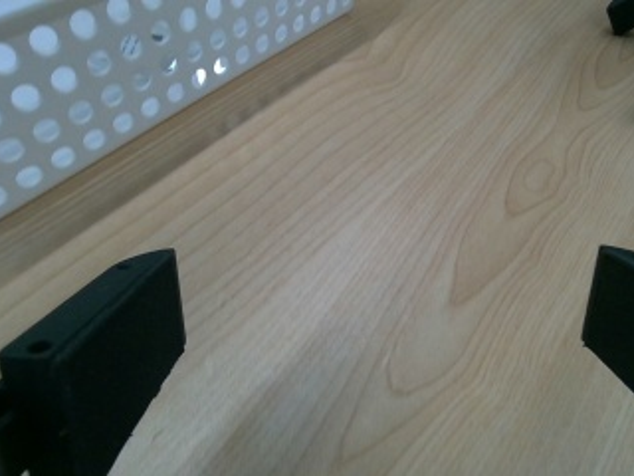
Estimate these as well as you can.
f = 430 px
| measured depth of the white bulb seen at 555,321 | Not in frame |
| measured depth of point 587,242 | 18.4 cm |
| viewer distance to point 199,401 | 14.2 cm |
| the basket wall seen at 66,90 range from camera | 15.9 cm |
